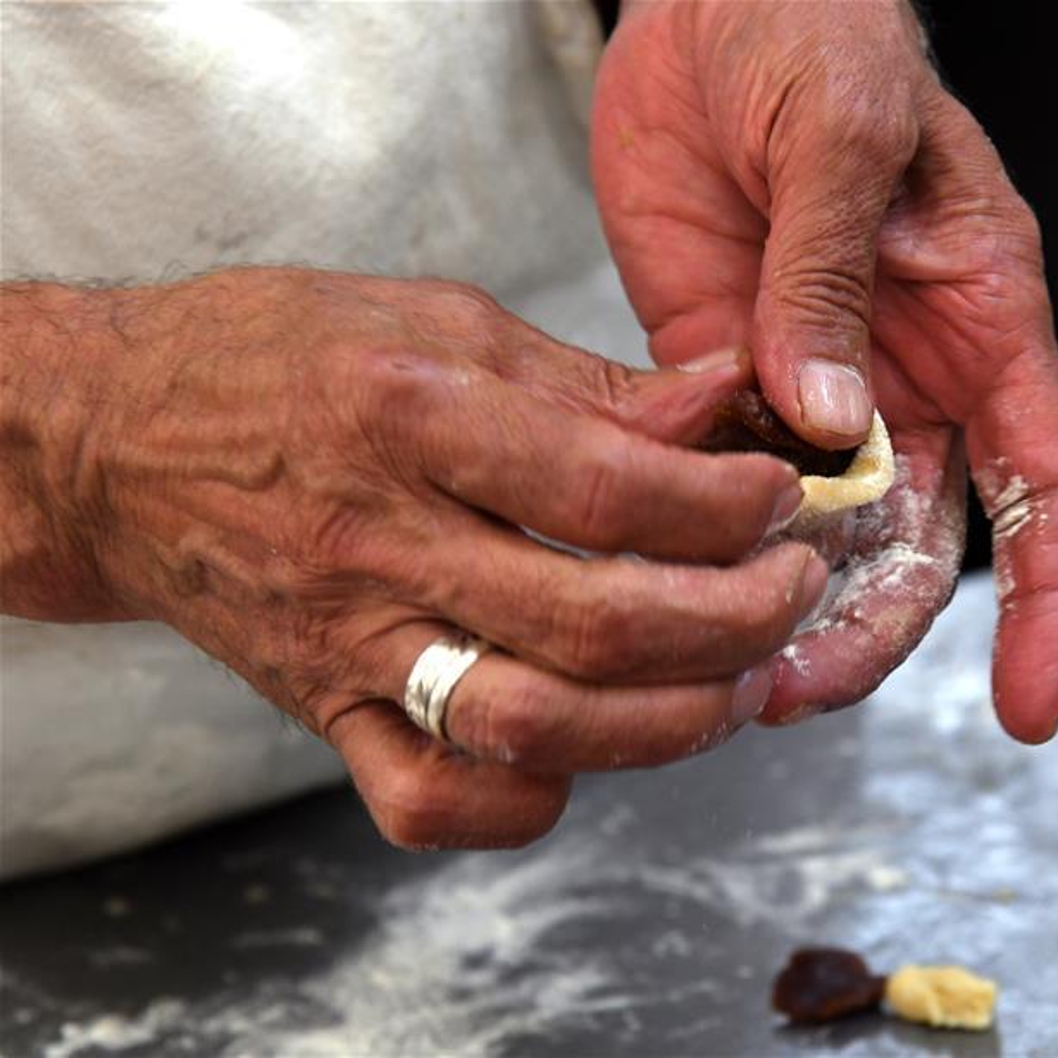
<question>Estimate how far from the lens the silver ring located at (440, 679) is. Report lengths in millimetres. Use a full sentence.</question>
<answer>The silver ring located at (440, 679) sits 506 mm from the camera.</answer>
